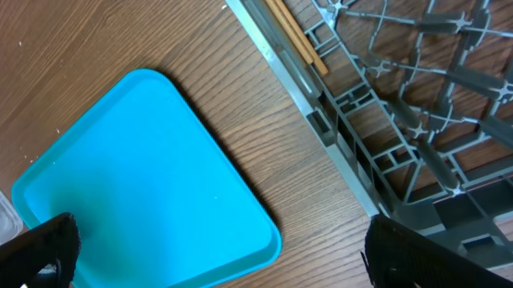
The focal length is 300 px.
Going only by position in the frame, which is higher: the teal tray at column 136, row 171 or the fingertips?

the teal tray at column 136, row 171

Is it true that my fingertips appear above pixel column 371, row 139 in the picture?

no

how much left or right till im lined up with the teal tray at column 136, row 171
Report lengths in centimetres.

12.5 centimetres left

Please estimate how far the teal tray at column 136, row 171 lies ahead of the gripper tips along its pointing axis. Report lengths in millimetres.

290 millimetres

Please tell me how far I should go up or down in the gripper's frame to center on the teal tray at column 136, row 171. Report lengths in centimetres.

17.6 centimetres down

